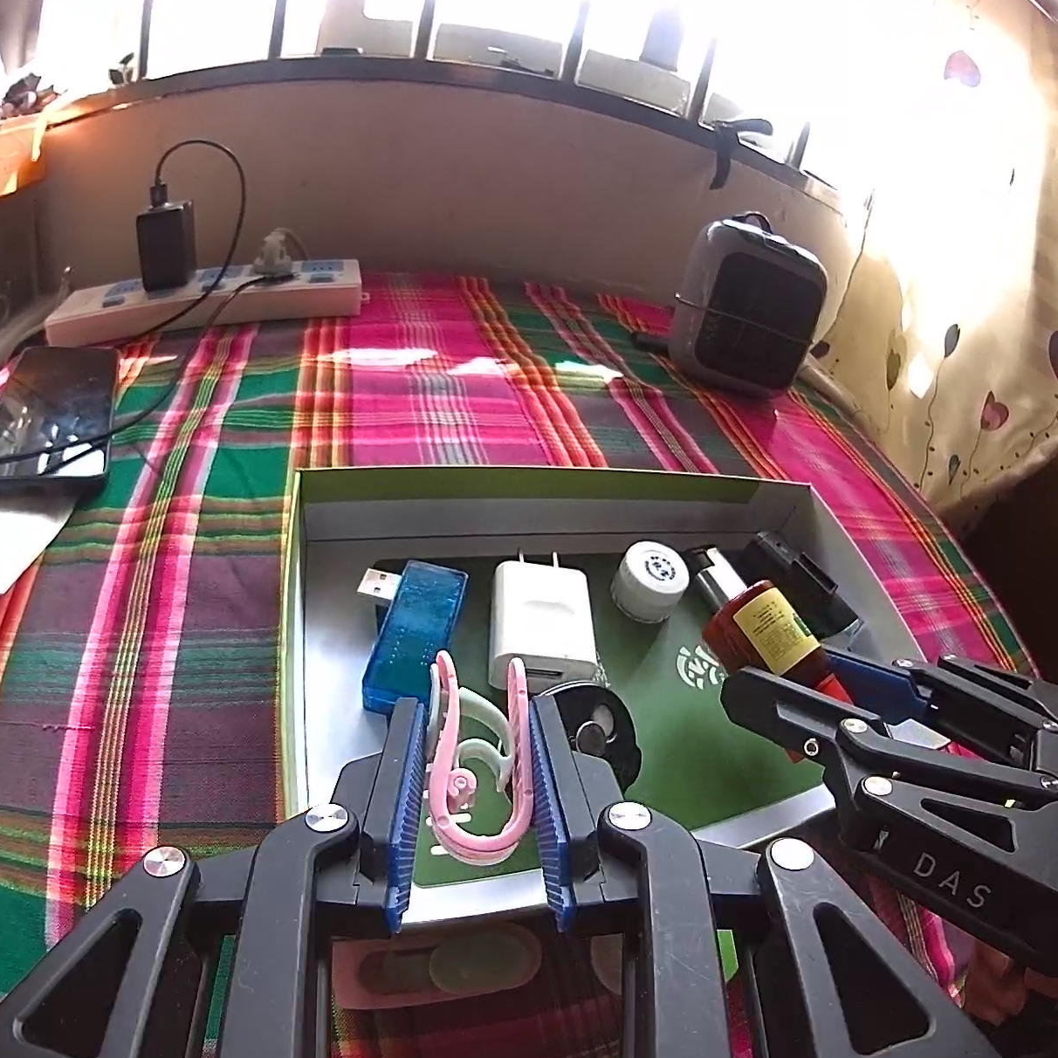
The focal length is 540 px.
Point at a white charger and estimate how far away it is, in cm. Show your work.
Position in the image: (542, 624)
Opposite edges: (489, 623), (592, 616)
Size in pixels = sqrt((592 - 489)**2 + (623 - 616)**2) = 103 px
Real size ~ 3.4 cm
Distance from the camera = focal length * real size / size in pixels = 540 * 3.4 / 103 = 17.8 cm
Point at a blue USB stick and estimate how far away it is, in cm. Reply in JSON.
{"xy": [415, 646], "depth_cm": 15.9}
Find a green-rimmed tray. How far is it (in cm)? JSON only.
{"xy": [516, 486], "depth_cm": 20.0}
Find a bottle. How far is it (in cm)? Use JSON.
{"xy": [765, 637], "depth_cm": 14.9}
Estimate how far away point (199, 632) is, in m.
0.169
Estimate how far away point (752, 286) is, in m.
0.310
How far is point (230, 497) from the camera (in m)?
0.212
